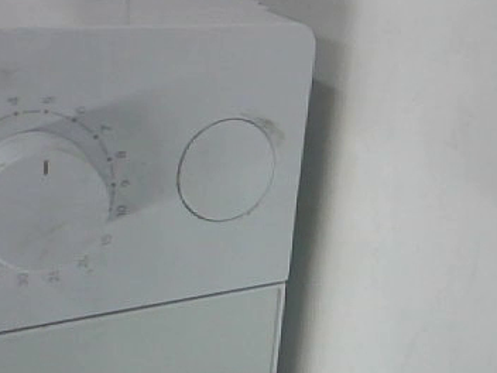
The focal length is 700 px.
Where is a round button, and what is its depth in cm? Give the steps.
Pixel: (226, 170)
Opposite edges: (179, 194), (271, 148)
Size in the image = sqrt((271 - 179)^2 + (194 - 148)^2) = 103 px
Actual size: about 3.4 cm
Depth = focal length * actual size / size in the image = 700 * 3.4 / 103 = 23.1 cm
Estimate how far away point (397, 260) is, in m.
0.217
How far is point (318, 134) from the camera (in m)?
0.253
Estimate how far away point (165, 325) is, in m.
0.248
